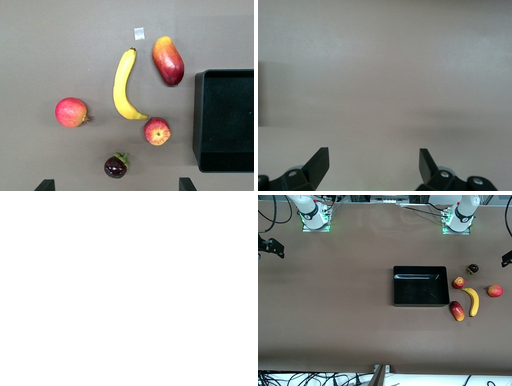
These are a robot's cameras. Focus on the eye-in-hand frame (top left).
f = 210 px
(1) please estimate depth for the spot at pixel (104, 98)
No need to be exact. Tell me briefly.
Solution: The z-distance from the camera to the spot at pixel (104, 98) is 58 centimetres.
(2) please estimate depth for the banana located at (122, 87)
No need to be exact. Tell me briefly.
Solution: The z-distance from the camera to the banana located at (122, 87) is 53 centimetres.
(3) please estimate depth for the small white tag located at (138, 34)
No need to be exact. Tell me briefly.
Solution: The z-distance from the camera to the small white tag located at (138, 34) is 55 centimetres.
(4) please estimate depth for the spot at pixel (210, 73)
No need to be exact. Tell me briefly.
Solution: The z-distance from the camera to the spot at pixel (210, 73) is 54 centimetres.
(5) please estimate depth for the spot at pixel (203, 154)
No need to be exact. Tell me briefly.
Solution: The z-distance from the camera to the spot at pixel (203, 154) is 57 centimetres.
